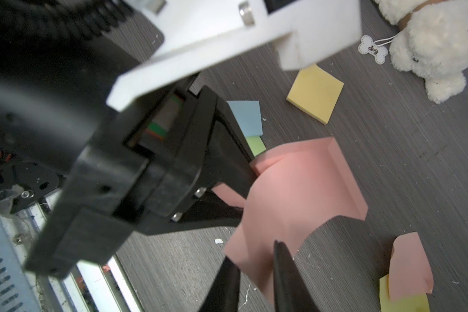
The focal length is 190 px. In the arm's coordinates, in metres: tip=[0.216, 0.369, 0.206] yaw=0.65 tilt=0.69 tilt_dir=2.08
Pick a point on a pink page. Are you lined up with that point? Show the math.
Pink page: at (411, 278)
Spot straight below the gripper: (262, 251)
Gap right in the picture ≈ 0.240 m
Gap up in the picture ≈ -0.091 m
Picture right, in the arm's axes = (cos(yaw), sin(yaw)) = (cos(0.65), sin(0.65)) = (0.796, 0.605)
Picture up, in the arm's axes = (-sin(yaw), cos(yaw)) = (-0.605, 0.796)
Move = gap right × picture right + gap up × picture up = 0.240 × (0.796, 0.605) + (-0.091) × (-0.605, 0.796) = (0.246, 0.073) m
Target = tip + move = (0.216, 0.369) + (0.246, 0.073) = (0.462, 0.442) m
Distance to move = √(0.246² + 0.073²) = 0.257 m
Lined up (within 0.02 m)? 0.257 ≥ 0.02, so no
